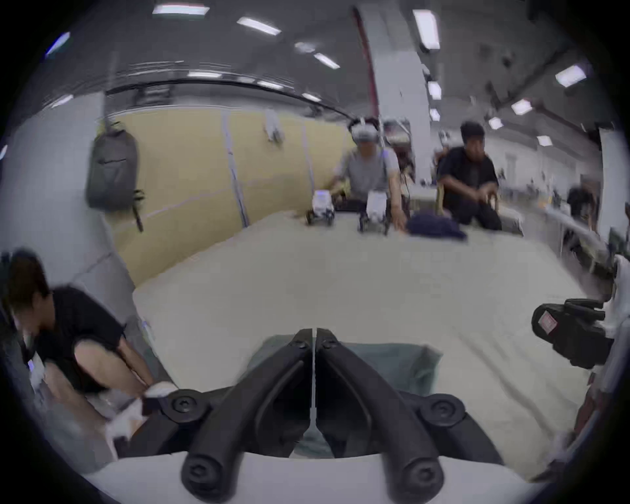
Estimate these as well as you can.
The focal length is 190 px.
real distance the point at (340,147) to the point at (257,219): 1608 mm
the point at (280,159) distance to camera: 1578 mm
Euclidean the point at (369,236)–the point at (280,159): 1193 mm
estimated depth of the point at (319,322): 435 mm
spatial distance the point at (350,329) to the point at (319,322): 78 mm
